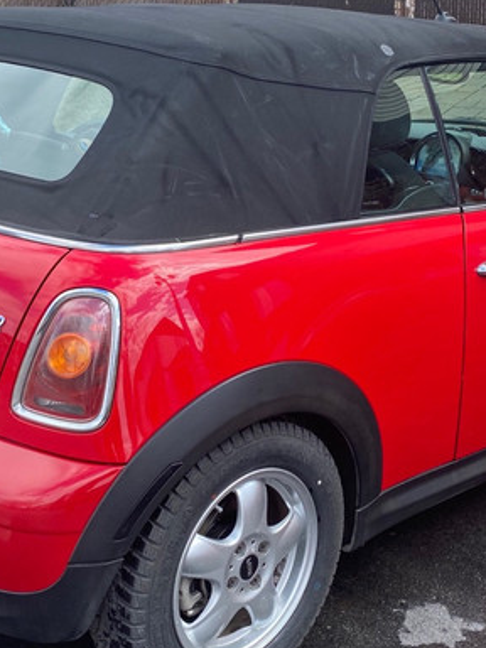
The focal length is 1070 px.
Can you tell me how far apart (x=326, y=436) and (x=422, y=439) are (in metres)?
0.37

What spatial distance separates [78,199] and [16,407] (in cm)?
48

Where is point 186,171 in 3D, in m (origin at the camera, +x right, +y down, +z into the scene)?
(-0.13, -0.35, 2.44)

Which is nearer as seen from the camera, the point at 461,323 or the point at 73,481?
the point at 73,481

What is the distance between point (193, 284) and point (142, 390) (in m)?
0.26

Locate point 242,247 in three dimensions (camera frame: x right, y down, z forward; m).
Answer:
(0.00, -0.18, 2.45)

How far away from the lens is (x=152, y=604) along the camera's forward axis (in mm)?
2399

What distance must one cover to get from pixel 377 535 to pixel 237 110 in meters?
1.41

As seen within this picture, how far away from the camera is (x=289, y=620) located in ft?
9.10

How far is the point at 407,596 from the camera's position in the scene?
3.16 m

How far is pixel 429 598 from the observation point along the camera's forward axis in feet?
10.3

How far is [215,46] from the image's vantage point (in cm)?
260

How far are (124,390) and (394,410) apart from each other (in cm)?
88

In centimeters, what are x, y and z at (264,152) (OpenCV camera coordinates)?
(5, -42, 257)

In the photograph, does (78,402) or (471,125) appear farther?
(471,125)

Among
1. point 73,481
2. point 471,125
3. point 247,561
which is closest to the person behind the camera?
point 73,481

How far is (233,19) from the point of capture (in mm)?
2879

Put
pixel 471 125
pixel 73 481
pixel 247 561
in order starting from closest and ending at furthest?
pixel 73 481
pixel 247 561
pixel 471 125

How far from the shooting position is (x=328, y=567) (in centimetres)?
282

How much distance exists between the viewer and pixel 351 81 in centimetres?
276

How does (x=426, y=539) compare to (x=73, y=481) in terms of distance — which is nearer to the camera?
(x=73, y=481)

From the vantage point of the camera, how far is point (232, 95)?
2.57 m

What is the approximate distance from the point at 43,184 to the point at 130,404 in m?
0.59
